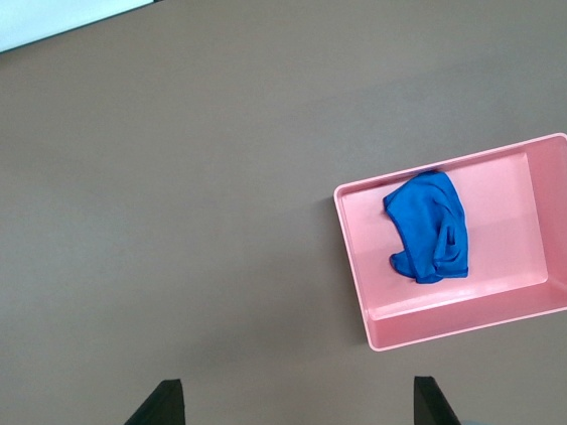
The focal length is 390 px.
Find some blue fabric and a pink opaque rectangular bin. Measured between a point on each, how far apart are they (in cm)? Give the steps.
Blue fabric: pixel (424, 208), depth ≈ 59.7 cm
Pink opaque rectangular bin: pixel (518, 188), depth ≈ 61.7 cm
Gap across the image ≈ 15.9 cm
Depth gap = 61.7 - 59.7 = 2.0 cm
Total distance = √(gap across the image² + depth gap²) = √(15.9² + 2.0²) = 16.0 cm
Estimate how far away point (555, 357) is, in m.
0.65
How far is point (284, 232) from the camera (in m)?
0.64
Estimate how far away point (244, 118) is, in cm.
61.6
